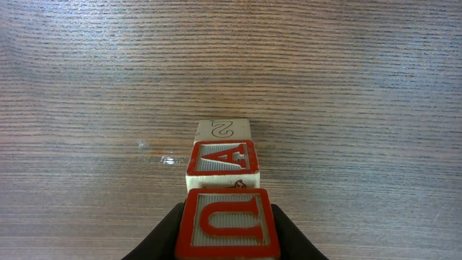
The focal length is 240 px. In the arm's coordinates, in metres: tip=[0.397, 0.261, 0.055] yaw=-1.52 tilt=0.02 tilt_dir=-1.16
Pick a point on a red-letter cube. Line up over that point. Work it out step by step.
Red-letter cube: pixel (227, 227)
Spot straight below the gripper: (227, 142)
Offset right in the image ≈ -0.001 m
Offset up in the image ≈ 0.011 m (measured parallel to the ground, though from here the point appears below the landing spot)
Image right, in the arm's axes = (cos(yaw), sin(yaw)) = (cos(-1.52), sin(-1.52)) = (0.051, -0.999)
Image up, in the arm's axes = (-sin(yaw), cos(yaw)) = (0.999, 0.051)
Move = offset right * image right + offset up * image up = -0.001 * (0.051, -0.999) + 0.011 * (0.999, 0.051) = (0.011, 0.002) m
Target = tip + move = (0.397, 0.261) + (0.011, 0.002) = (0.408, 0.263) m
Length of the move = sqrt(0.011^2 + 0.002^2) = 0.011 m
Lined up already (within 0.02 m)? 0.011 < 0.02, so yes
